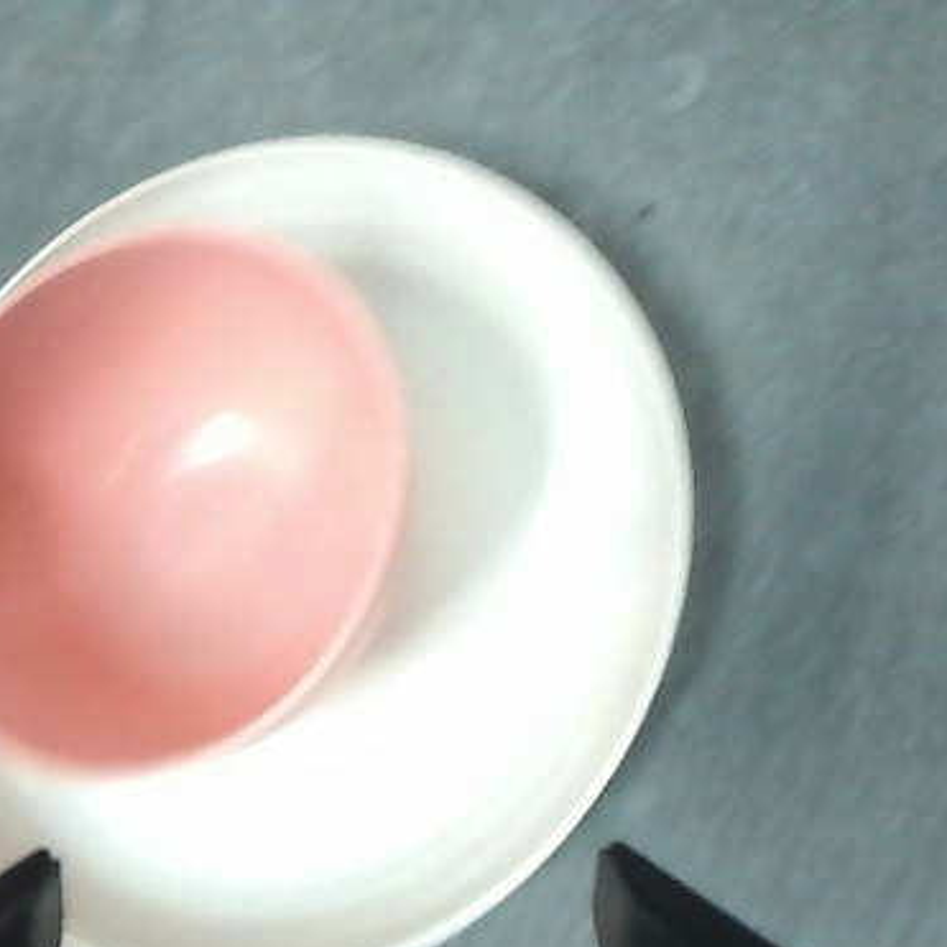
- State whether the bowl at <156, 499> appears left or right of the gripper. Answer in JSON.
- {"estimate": "left"}
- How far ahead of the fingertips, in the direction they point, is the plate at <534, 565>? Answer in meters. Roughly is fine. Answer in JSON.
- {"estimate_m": 0.15}
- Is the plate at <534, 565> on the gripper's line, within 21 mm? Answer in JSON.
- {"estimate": false}
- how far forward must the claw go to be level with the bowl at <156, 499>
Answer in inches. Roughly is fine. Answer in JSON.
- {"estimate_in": 7}
